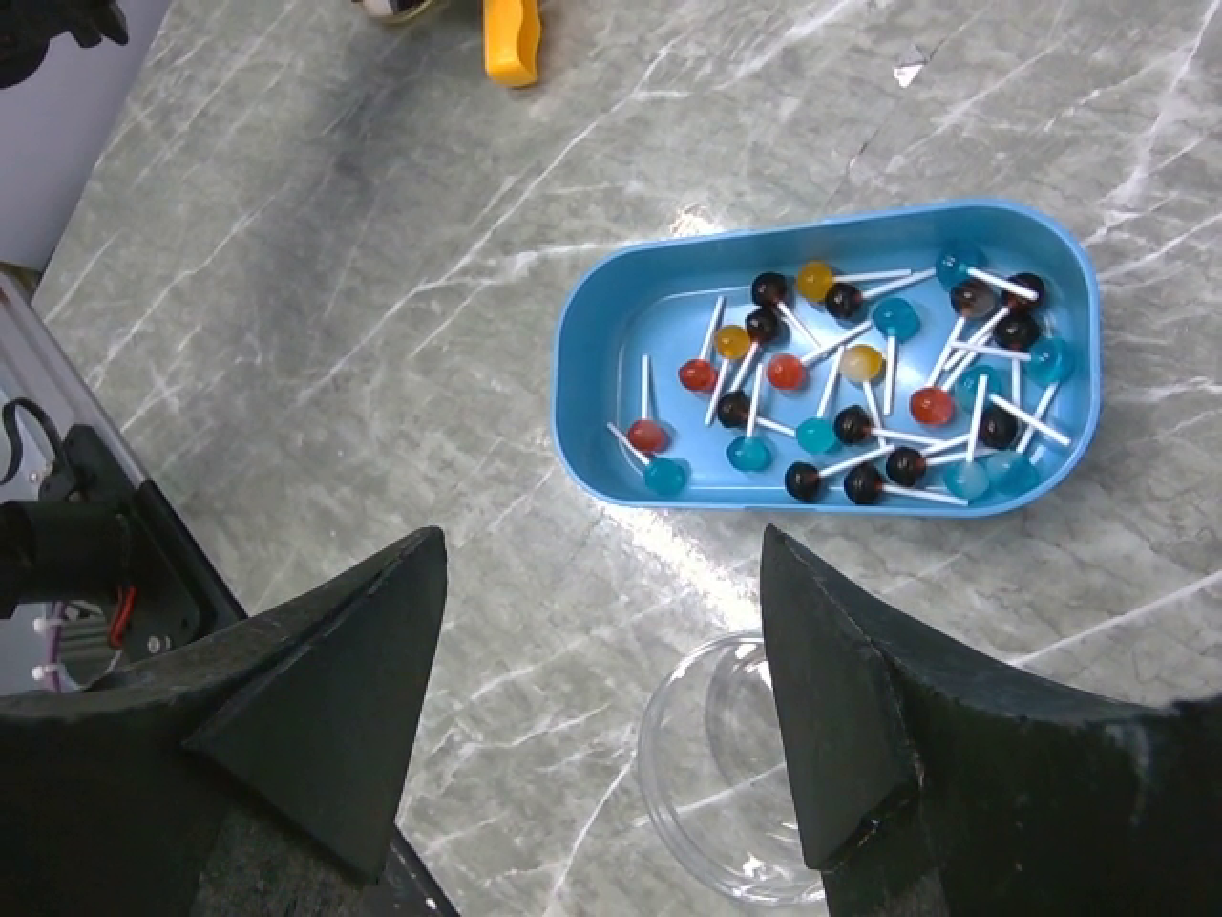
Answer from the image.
Does the blue tray surpass 6 inches in width? Return a boolean.
false

camera to the blue tray distance pls
12.8 inches

How long would the blue tray be if I held it up to a ruler?
7.4 inches

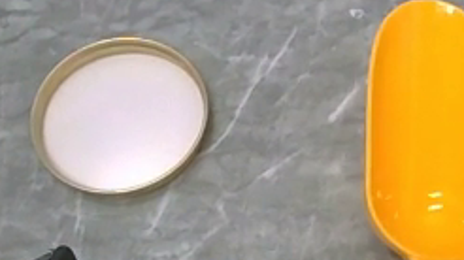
Does the gold-rimmed white lid surpass 6 inches in width? Return a boolean.
false

camera to the gold-rimmed white lid distance pls
14.4 inches

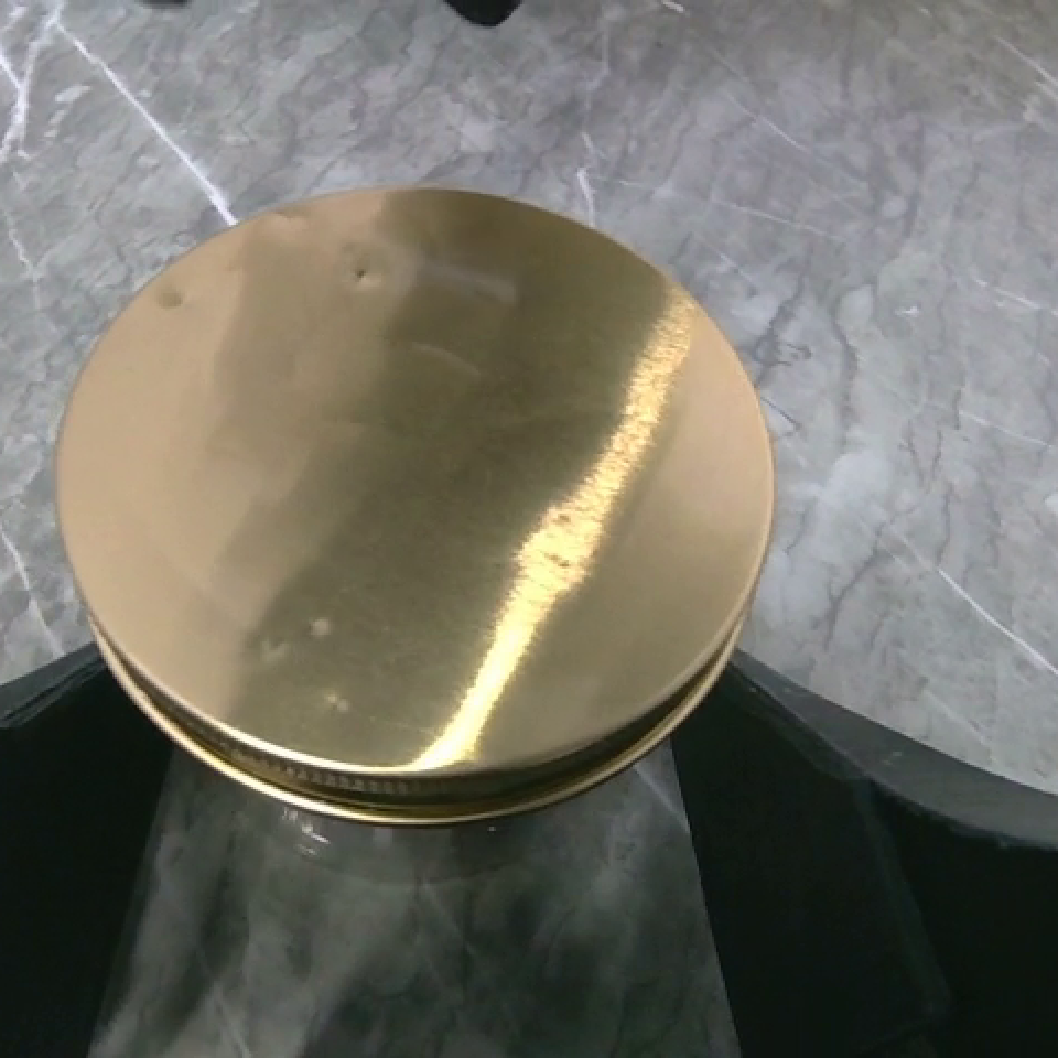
Does the gold lid at (419, 468) surpass 4.8 inches in width? Return a boolean.
false

camera to the gold lid at (419, 468) distance pls
3.7 inches

